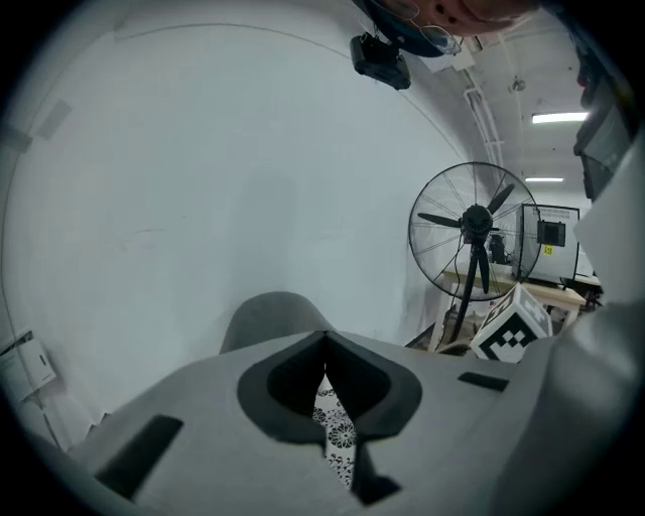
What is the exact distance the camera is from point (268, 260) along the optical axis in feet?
1.750

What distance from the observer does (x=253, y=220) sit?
49.0 centimetres

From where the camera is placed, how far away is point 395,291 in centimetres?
92.2

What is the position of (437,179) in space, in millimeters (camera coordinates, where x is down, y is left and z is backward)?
(-495, -728, -778)

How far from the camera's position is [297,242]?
22.78 inches

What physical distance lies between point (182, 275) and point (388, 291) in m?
1.000

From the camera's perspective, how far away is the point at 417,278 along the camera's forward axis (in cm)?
105.0

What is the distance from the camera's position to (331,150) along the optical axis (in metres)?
0.587

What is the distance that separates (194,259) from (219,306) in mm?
183

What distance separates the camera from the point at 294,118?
48.9 cm

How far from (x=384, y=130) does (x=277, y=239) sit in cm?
89.7

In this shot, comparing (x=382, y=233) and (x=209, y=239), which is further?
(x=382, y=233)

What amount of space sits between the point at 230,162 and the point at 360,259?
680 millimetres

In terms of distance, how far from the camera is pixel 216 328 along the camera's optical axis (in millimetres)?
454

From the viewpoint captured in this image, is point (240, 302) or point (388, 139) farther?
point (388, 139)

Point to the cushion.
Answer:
(337, 433)

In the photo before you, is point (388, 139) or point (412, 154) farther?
point (412, 154)

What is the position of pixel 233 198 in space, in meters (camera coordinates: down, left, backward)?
(-0.198, 0.301, -0.447)
